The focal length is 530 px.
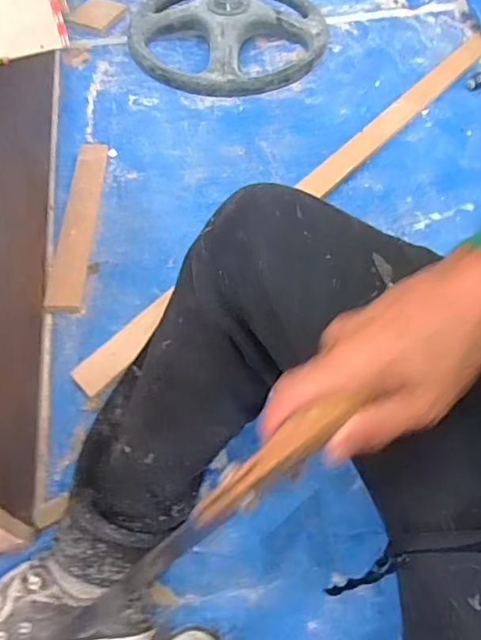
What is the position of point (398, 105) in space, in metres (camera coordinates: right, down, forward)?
(0.333, -0.455, 1.063)

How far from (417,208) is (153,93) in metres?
0.611

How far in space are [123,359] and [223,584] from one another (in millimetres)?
314

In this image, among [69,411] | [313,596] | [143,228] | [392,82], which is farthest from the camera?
[392,82]

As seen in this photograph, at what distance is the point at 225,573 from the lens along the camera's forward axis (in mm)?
673

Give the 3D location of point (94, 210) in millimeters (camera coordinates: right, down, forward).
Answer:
(-256, -196, 923)

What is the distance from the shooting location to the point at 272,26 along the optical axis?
1.168m

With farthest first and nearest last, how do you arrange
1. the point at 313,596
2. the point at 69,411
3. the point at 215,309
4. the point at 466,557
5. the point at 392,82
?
the point at 392,82
the point at 69,411
the point at 313,596
the point at 215,309
the point at 466,557

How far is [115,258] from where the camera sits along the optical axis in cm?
89.1

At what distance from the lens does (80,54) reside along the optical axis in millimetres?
1168

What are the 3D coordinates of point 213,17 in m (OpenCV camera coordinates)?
(-0.060, -0.678, 1.107)

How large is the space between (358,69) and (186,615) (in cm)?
106.3

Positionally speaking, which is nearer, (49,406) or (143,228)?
(49,406)

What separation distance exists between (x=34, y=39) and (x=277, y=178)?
48.8 cm

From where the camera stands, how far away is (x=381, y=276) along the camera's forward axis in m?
0.477

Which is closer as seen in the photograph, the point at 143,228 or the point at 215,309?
the point at 215,309

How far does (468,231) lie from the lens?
914 millimetres

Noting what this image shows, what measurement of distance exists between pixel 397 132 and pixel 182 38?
57.3cm

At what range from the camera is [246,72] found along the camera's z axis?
44.34 inches

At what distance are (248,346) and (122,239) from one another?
455mm

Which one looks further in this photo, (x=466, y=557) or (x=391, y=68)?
(x=391, y=68)

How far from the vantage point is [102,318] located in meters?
0.835

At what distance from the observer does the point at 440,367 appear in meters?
0.319
